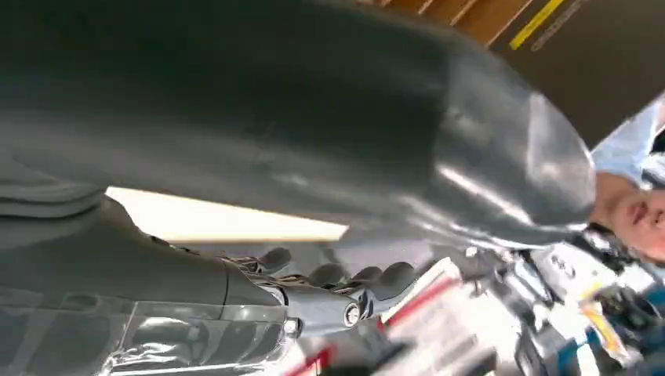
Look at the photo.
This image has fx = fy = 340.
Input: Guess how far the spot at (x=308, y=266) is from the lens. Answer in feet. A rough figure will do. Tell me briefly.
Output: Roughly 5 feet.
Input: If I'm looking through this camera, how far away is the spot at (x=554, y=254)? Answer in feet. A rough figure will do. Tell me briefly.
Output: About 6 feet from the camera.
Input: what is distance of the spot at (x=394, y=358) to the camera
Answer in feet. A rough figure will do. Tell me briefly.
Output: Approximately 4 feet.
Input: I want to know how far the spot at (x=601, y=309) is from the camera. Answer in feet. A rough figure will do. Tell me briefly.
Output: 6 feet, roughly.
